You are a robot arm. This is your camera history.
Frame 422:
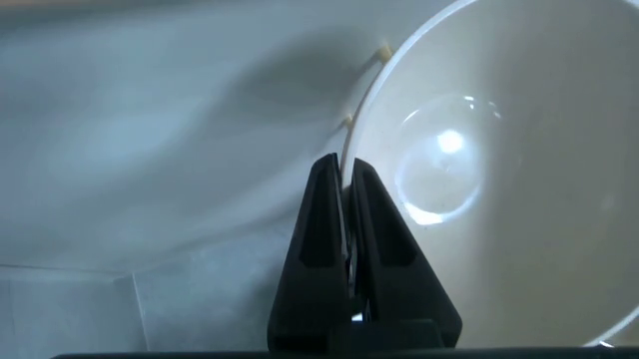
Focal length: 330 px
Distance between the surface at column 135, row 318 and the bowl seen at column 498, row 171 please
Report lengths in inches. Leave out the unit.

30.9

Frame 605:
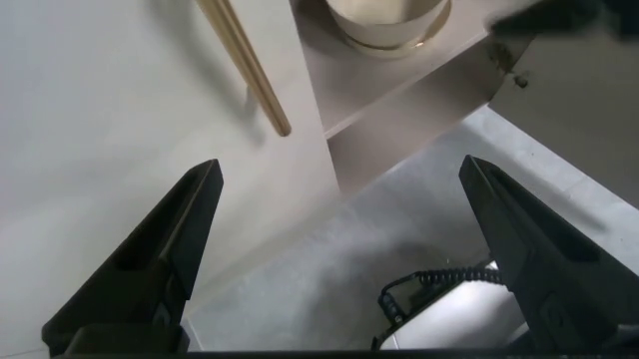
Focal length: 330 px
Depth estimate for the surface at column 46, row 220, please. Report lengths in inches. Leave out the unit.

8.7

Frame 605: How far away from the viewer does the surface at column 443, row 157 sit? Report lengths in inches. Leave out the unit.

30.8

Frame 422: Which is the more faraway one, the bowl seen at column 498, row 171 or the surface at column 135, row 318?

surface at column 135, row 318

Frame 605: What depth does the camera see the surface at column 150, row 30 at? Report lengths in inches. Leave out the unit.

6.0

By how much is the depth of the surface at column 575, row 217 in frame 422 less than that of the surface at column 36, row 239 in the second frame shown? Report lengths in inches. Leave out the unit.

2.9

